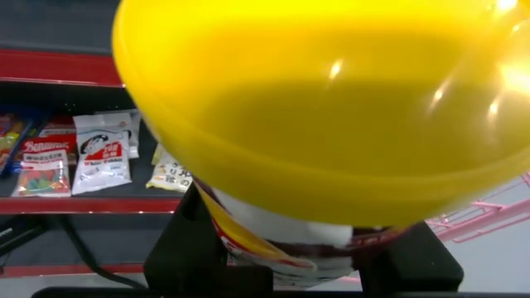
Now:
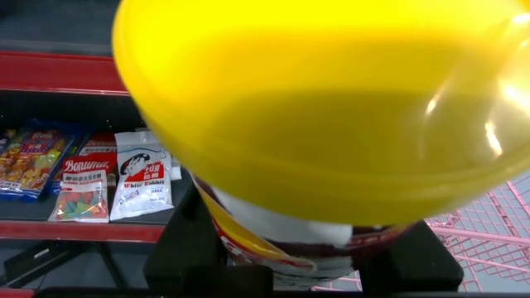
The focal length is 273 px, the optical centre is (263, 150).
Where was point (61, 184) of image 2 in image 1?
[22, 163]
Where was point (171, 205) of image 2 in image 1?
[128, 180]
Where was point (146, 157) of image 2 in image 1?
[105, 138]
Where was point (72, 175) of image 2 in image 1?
[33, 155]
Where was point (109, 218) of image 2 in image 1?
[71, 192]
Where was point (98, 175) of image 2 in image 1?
[59, 155]
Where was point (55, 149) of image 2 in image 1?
[14, 131]
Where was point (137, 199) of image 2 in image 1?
[97, 175]
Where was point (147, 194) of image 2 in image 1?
[106, 170]
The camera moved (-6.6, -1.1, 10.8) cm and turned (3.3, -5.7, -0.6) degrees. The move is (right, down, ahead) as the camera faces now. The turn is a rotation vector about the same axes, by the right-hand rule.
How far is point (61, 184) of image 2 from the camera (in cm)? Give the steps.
Match in image 1: (22, 163)
Lens distortion: small
Without the rotation = (22, 163) rotated by (-3.3, 5.7, 0.6) degrees = (66, 175)
Disparity in y = 175 − 184 = -9 px, too small to triangulate
Depth ≈ 62.0 cm
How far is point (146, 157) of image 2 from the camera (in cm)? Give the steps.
Match in image 1: (105, 138)
Lens distortion: small
Without the rotation = (105, 138) rotated by (-3.3, 5.7, 0.6) degrees = (140, 153)
Disparity in x = 140 − 146 = -6 px, too small to triangulate
Depth ≈ 65.3 cm
